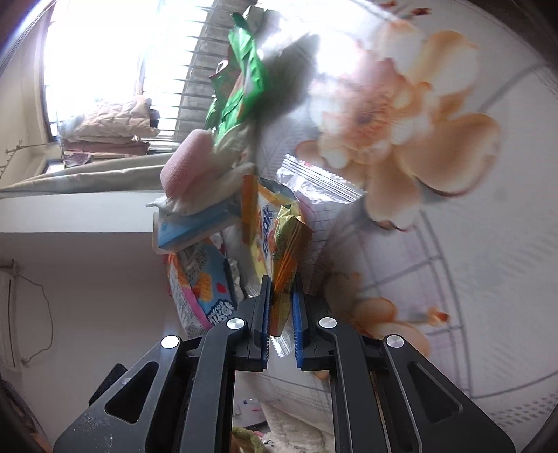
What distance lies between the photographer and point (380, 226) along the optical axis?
8.7 cm

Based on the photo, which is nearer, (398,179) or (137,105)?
(398,179)

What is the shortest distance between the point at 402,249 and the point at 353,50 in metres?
0.112

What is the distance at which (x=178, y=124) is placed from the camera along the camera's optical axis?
74.91 inches

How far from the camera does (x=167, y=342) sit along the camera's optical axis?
0.063 metres

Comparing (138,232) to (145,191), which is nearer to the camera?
(138,232)

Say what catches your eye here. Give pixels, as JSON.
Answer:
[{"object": "clear plastic wrapper", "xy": [317, 181]}]

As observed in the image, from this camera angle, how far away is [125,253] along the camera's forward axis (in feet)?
3.515

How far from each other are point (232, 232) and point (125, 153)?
1641 mm

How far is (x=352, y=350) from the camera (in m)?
0.062

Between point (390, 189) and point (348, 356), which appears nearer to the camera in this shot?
point (348, 356)

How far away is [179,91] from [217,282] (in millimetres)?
2080

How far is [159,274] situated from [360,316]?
1531 mm

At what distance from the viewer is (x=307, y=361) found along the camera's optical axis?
6.4 cm

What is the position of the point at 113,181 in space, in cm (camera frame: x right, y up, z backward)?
(-105.2, 28.9, -105.1)

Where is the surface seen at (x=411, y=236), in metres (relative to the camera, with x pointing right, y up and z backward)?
(0.052, -0.004, -0.073)

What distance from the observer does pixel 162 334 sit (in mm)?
1206

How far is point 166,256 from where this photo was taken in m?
0.341
